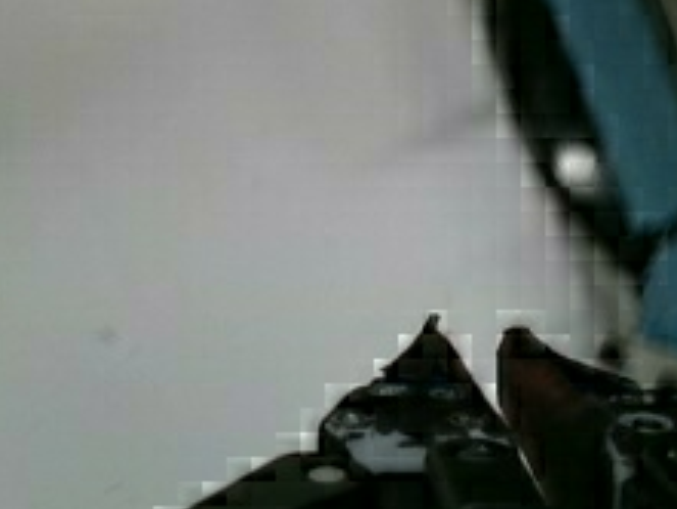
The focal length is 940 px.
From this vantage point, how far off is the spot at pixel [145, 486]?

Somewhere near 497 mm.

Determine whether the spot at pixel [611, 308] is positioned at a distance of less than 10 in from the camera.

no

